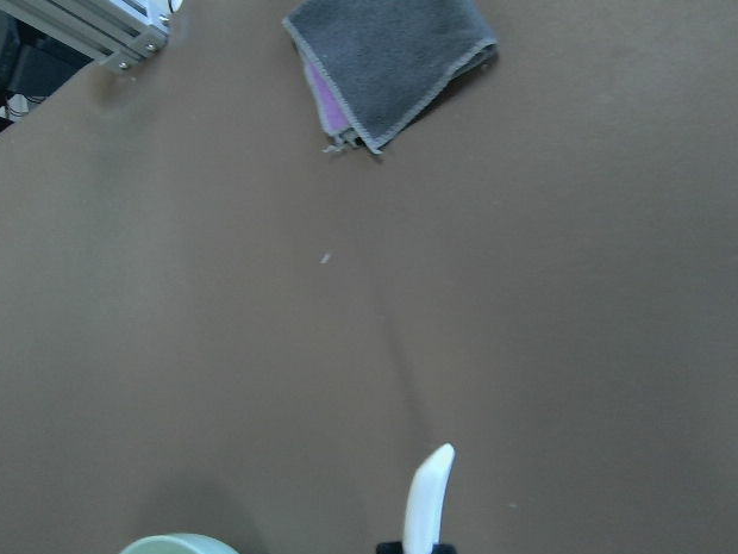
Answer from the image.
### How far does the point at x=263, y=406 lie from the point of view of this shot? [cm] Reply in plain English.
It's 40.4 centimetres away.

### how far is the point at x=263, y=406 from the point at x=299, y=103 in real life
[cm] Reply in plain English.
My estimate is 22.9 centimetres.

### Judging by depth only, is the point at x=116, y=215 nearer to the viewer than the point at x=236, y=434?
no

### depth from camera for the point at x=6, y=341
[cm] Reply in plain English.
It's roughly 54.0 centimetres from the lens.

